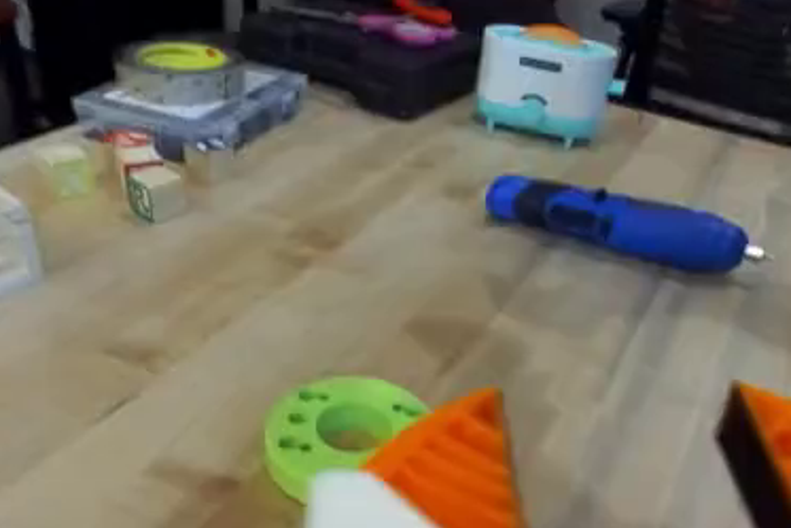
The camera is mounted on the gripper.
Quick one: depth of the blue screwdriver? No need to be exact. Say it as you would aloud. -> Fifty-eight centimetres.
the blue screwdriver, width
No need to be exact. Say it as you would aloud. -> Four centimetres.
How long is the blue screwdriver from one end to the other? No need to be exact. Say it as you would aloud. -> Twenty-three centimetres.
Please compute the straight-line distance between the round green disc near (342,414) and the tape roll near (177,73). No need to be exact. Say it as you would aloud. -> Forty-two centimetres.
hey which is further back, the round green disc or the tape roll -> The tape roll.
